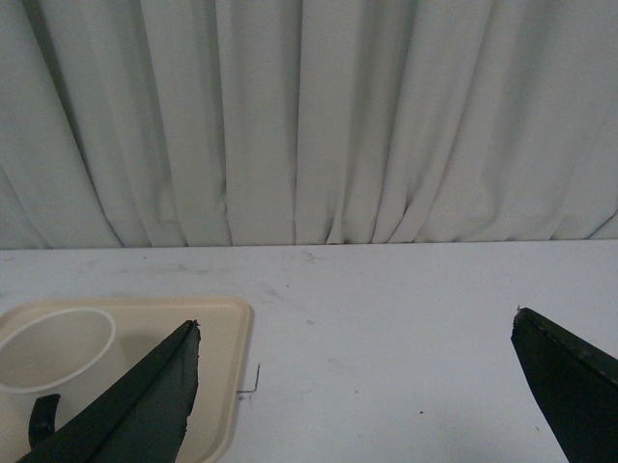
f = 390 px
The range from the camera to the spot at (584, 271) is 56.0 cm.
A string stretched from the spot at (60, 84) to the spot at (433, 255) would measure 56.5 cm.
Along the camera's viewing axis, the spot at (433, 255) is 60.0 cm out.
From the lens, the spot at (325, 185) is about 54.3 cm away.
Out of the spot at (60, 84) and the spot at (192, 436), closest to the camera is the spot at (192, 436).
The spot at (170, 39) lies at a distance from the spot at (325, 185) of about 26.1 cm.
